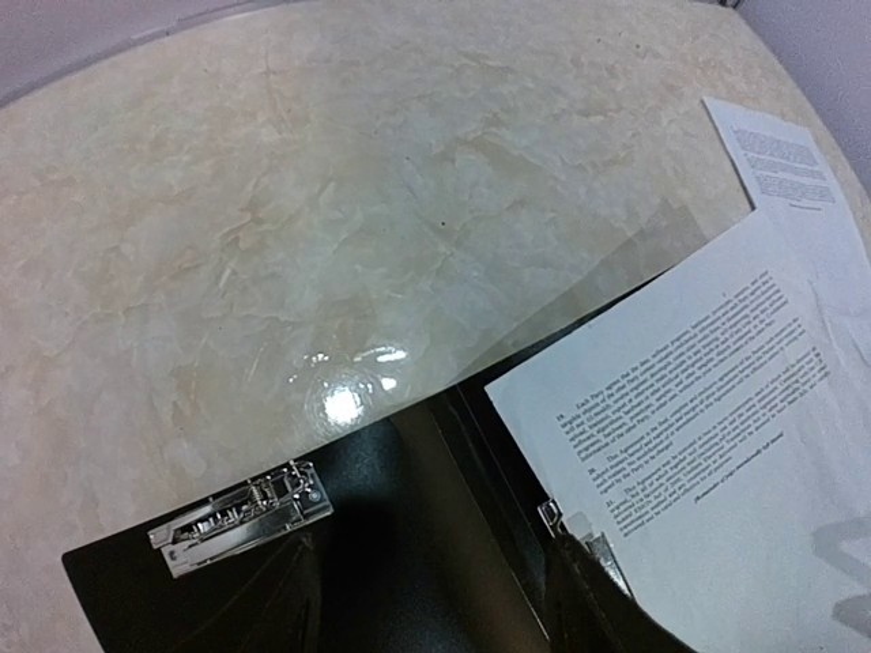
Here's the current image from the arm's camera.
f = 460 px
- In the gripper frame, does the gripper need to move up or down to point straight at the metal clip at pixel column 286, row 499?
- Down
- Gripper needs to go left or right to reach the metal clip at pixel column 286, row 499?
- Left
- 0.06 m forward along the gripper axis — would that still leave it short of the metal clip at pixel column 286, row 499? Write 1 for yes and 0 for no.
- 1
